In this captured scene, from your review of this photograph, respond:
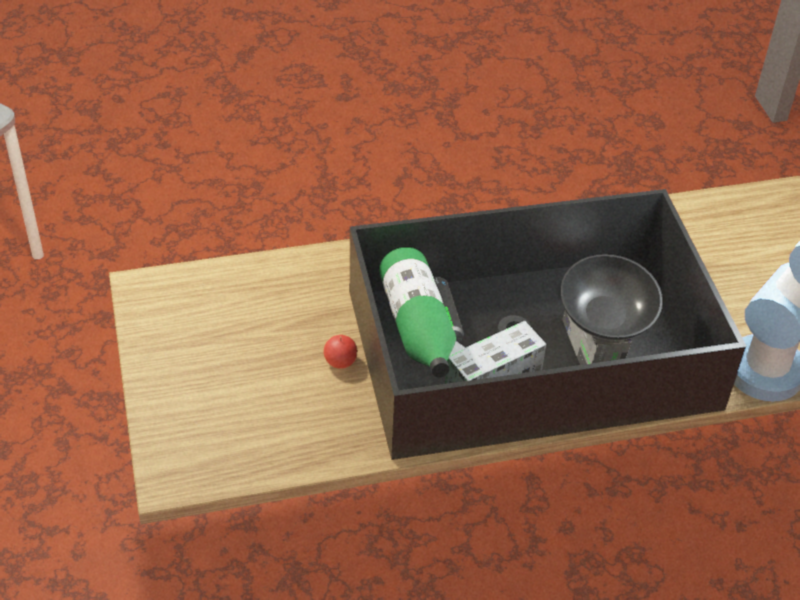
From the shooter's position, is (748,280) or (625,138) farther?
(625,138)

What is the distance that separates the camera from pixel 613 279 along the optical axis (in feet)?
7.82

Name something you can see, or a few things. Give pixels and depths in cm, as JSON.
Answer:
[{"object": "bowl", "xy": [610, 297], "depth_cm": 237.8}]

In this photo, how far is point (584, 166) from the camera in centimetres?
378.5

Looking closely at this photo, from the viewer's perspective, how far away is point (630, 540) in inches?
114.97

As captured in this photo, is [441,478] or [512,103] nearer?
[441,478]

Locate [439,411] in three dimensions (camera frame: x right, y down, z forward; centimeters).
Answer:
(6.5, 18.2, 218.7)

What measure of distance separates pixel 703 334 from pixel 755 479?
2.600 feet

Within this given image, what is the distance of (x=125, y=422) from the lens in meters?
3.10

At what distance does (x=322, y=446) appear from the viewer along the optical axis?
7.454 feet

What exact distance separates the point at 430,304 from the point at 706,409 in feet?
1.71

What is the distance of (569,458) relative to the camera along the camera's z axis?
307.0cm

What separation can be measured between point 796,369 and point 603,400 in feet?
1.26

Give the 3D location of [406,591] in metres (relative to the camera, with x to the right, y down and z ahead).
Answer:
(0.014, 0.613, 2.815)

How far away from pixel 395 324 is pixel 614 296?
403mm

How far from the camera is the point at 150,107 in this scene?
3909 millimetres

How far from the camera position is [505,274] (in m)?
2.56

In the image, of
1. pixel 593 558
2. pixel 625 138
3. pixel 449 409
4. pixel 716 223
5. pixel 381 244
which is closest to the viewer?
pixel 449 409
